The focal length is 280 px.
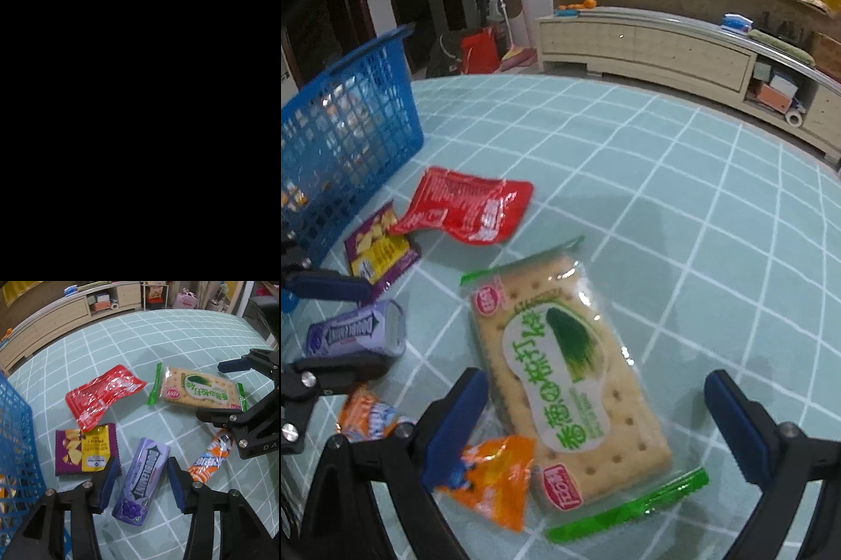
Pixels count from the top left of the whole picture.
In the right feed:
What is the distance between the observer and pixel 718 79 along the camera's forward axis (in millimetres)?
895

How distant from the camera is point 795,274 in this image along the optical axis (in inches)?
5.47

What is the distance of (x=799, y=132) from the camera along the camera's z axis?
818 mm

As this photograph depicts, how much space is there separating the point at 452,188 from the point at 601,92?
0.21 metres

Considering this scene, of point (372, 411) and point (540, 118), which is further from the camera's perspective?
point (540, 118)

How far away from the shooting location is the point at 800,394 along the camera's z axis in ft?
0.34

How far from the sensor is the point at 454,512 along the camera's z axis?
0.331 feet

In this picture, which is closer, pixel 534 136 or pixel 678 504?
pixel 678 504

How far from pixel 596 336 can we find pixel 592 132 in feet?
0.61

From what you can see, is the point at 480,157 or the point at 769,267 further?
the point at 480,157

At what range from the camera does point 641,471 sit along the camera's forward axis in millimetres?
95

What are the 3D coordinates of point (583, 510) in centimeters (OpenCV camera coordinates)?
(0.6, 10.7, 9.8)

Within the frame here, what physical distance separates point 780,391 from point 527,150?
0.831 feet

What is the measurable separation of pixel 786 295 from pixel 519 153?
22.9cm

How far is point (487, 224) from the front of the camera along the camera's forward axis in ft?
0.56

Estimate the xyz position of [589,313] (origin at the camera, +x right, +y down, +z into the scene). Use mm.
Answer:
(13, 16, 131)

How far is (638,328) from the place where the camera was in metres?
0.14
